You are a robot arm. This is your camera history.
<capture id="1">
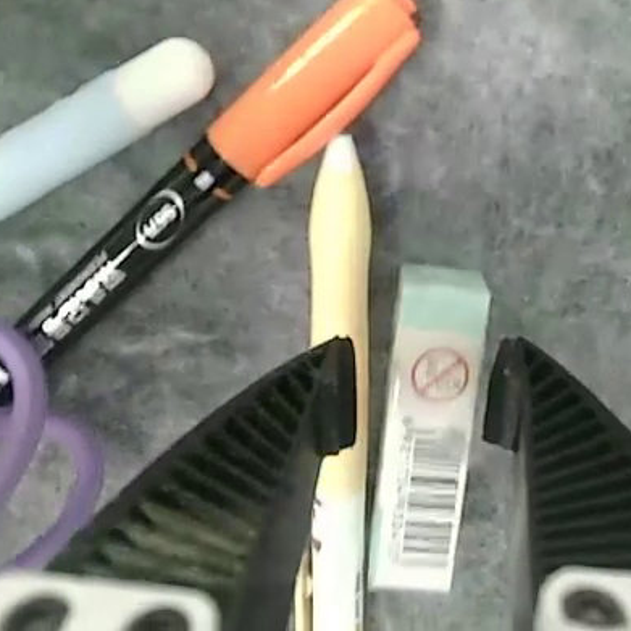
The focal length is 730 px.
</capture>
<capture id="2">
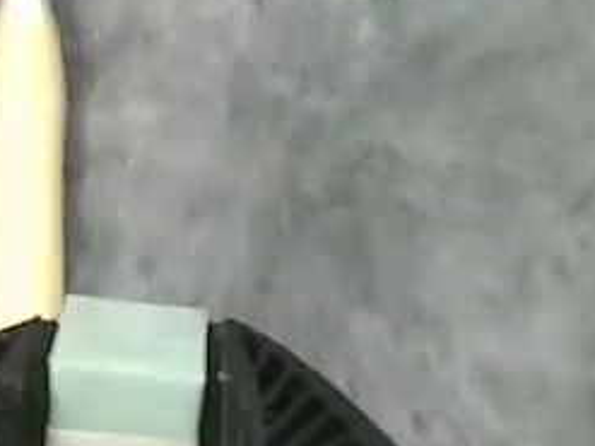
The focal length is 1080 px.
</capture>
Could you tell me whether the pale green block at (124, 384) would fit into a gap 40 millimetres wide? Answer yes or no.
yes
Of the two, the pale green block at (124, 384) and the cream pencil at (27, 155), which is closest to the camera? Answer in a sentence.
Checking the pale green block at (124, 384) against the cream pencil at (27, 155), the one with less depth is the pale green block.
